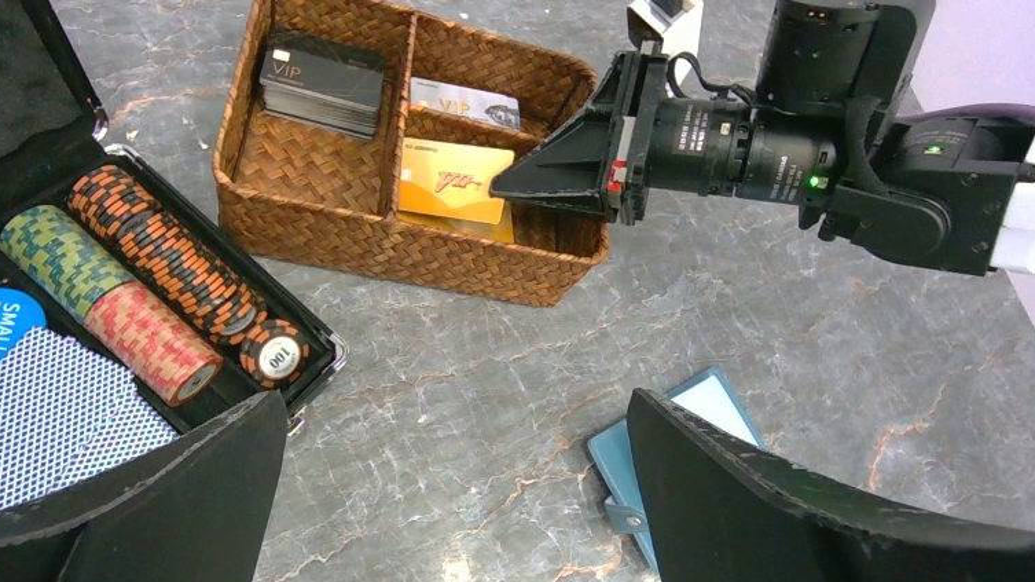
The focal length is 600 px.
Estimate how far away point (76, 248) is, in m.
0.336
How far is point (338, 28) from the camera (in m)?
0.453
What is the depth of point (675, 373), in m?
0.489
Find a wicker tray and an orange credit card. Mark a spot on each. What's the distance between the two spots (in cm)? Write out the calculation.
Wicker tray: at (307, 179), depth ≈ 44.6 cm
Orange credit card: at (448, 171), depth ≈ 42.3 cm
Gap in the image plane ≈ 10.7 cm
Depth gap = 44.6 - 42.3 = 2.3 cm
Straight-line distance = √(gap in the image plane² + depth gap²) = √(10.7² + 2.3²) = 10.9 cm
